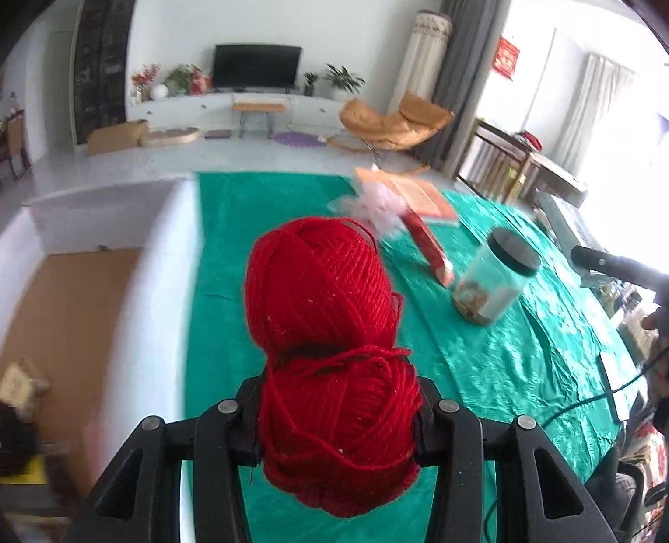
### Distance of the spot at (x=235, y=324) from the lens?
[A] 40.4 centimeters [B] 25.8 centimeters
[B] 25.8 centimeters

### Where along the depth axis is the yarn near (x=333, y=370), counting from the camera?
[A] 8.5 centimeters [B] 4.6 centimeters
[A] 8.5 centimeters

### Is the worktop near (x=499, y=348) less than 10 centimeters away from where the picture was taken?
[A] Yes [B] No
[B] No

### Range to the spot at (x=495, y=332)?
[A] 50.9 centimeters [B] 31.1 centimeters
[B] 31.1 centimeters

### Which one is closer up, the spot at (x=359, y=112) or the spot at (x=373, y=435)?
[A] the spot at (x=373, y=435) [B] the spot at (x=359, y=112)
[A] the spot at (x=373, y=435)

